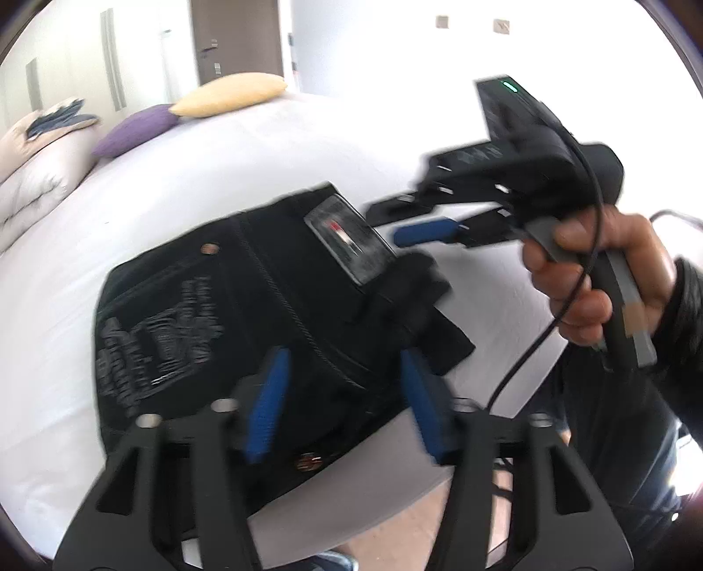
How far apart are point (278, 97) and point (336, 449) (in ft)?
2.92

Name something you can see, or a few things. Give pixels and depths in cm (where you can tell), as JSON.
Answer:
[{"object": "rolled duvet", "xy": [35, 176]}, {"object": "white bed", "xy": [220, 167], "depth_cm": 31.3}, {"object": "black pants", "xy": [246, 308]}, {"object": "yellow pillow", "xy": [229, 95], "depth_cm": 59.9}, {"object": "purple pillow", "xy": [136, 132], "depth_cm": 57.8}]

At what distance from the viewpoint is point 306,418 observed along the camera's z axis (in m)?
0.11

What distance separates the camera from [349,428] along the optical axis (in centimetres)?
11.3

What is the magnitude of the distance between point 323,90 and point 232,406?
9.146 ft

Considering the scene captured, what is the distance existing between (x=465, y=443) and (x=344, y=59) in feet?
8.21

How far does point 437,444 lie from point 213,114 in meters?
0.88

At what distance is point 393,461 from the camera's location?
0.341ft

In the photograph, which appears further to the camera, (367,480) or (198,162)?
(198,162)

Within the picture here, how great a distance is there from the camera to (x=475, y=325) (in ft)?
0.48

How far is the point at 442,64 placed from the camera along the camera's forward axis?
43.64 inches

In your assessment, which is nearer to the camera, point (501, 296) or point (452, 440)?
point (452, 440)

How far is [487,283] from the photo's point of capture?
0.17 meters

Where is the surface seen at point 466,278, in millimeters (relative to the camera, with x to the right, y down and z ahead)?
(80, -4, 173)

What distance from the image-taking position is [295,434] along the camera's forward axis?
108mm

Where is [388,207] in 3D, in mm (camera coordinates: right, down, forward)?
(25, -46, 161)

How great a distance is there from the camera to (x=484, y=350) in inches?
5.31

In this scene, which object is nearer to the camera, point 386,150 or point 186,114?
point 386,150
